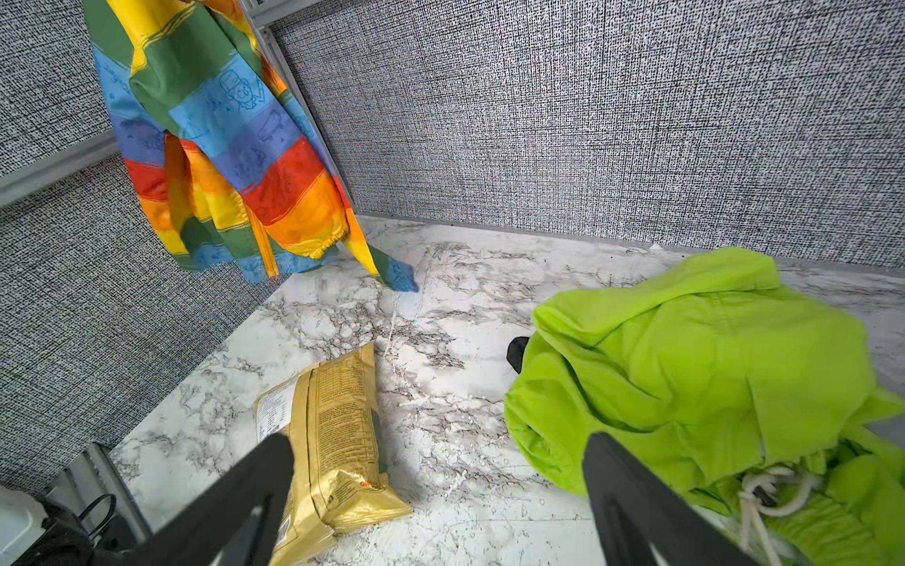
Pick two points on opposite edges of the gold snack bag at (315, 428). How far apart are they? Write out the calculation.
True size ≈ 21.4 cm
Edge pixels: (302, 371), (339, 532)
Size in pixels = √((339 - 302)² + (532 - 371)²) = 165 px
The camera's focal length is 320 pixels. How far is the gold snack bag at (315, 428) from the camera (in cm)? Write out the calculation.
Depth = focal length × true size / size in pixels = 320 × 21.4 / 165 = 41.5 cm
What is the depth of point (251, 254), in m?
0.553
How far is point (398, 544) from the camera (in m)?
0.360
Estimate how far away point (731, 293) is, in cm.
31.1
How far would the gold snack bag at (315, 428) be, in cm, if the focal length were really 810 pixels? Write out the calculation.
Depth = focal length × true size / size in pixels = 810 × 21.4 / 165 = 105.1 cm
